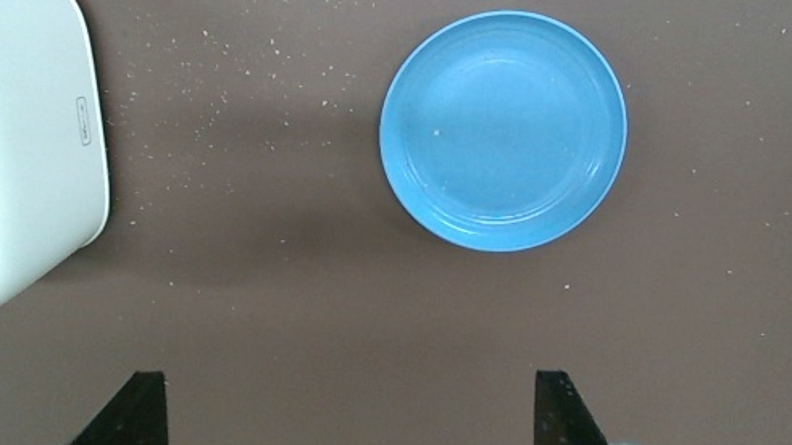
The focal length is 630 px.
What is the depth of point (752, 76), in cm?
51.6
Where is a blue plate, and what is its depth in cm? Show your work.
Location: (502, 131)
Opposite edges: (379, 132), (628, 132)
Span in the image = 628 - 379 = 249 px
Physical span ≈ 20.0 cm
Depth = focal length × physical span / span in the image = 630 × 20.0 / 249 = 50.6 cm
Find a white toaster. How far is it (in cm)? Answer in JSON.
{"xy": [16, 142], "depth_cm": 39.2}
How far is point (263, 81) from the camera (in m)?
0.514
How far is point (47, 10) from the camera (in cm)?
44.2
